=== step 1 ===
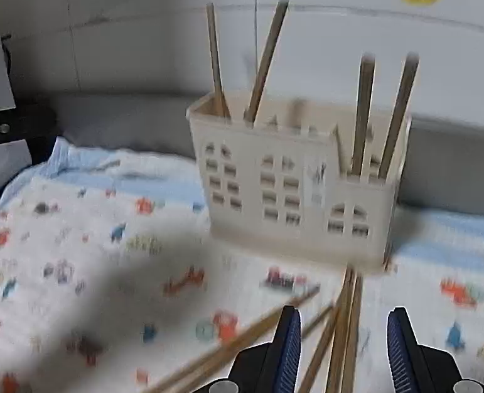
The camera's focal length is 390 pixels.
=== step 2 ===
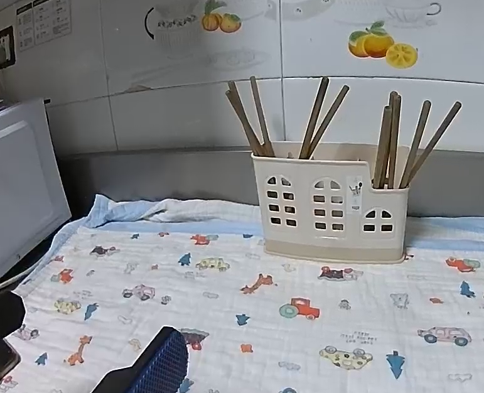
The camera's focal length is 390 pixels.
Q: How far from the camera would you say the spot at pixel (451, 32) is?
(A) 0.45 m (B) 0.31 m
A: A
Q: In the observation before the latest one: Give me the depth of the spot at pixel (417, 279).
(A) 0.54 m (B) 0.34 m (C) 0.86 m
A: B
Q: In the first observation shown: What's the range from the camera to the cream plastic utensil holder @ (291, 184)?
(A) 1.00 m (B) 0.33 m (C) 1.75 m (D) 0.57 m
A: B
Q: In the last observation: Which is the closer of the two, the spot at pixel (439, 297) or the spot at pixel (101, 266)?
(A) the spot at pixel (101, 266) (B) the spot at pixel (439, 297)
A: B
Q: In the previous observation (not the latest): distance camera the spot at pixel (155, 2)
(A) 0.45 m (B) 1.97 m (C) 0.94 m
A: A
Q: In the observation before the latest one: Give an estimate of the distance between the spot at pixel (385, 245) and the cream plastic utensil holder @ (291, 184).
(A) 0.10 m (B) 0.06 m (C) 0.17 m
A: A
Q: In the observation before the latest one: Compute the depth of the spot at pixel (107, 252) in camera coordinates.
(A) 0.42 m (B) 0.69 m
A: A
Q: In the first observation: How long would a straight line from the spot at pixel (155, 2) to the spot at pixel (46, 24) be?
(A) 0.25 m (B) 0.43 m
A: A
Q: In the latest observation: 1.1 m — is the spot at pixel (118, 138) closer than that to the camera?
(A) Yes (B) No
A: A
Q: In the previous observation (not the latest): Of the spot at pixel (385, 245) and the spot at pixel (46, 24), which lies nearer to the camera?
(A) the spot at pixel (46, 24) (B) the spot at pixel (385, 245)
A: B
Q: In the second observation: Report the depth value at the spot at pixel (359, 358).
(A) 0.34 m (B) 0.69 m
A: A
